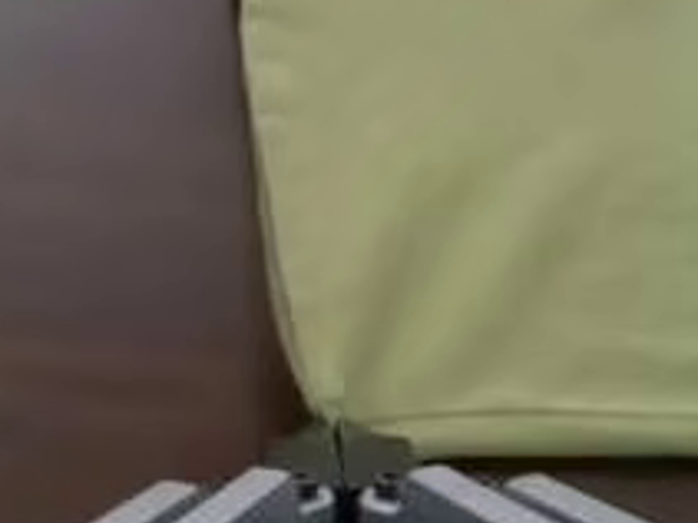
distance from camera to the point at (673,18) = 42.8 centimeters.
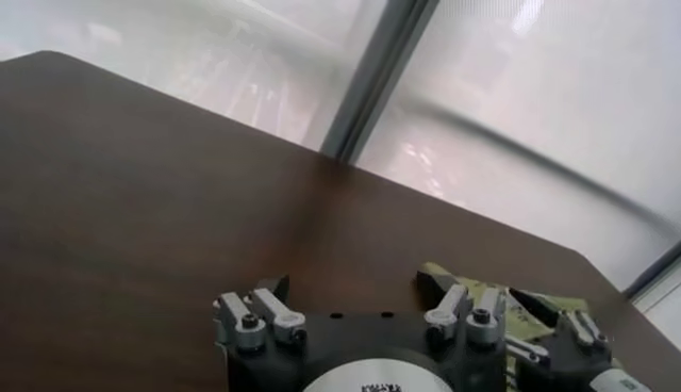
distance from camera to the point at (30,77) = 47.3 centimeters.
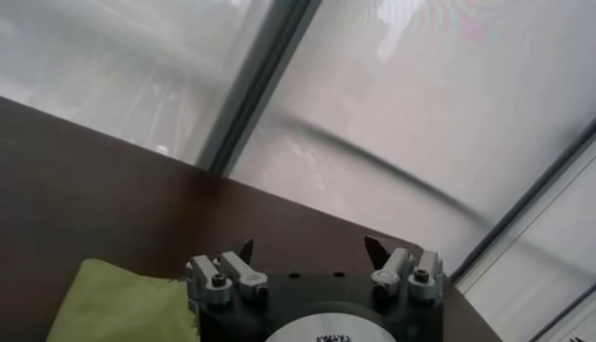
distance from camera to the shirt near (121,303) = 31.7 centimeters.
